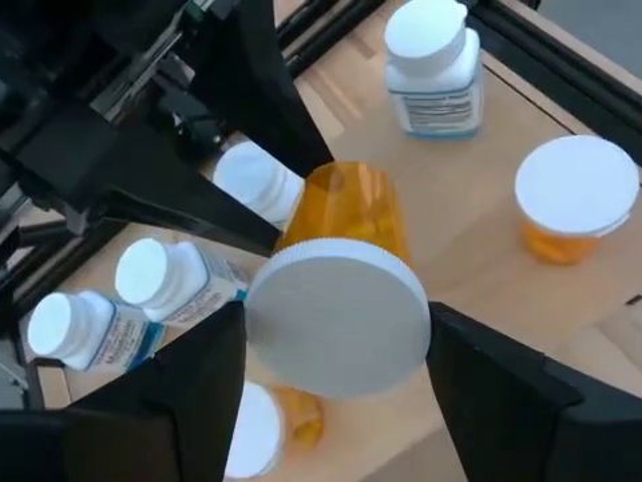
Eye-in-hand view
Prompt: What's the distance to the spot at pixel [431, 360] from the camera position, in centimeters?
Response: about 10.1cm

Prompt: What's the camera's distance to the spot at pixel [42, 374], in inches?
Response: about 13.5in

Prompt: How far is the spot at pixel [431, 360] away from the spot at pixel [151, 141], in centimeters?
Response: about 9.5cm

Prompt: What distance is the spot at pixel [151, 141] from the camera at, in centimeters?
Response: about 12.2cm

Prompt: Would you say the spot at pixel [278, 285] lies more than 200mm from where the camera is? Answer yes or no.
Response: no

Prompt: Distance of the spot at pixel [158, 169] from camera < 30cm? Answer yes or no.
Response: yes

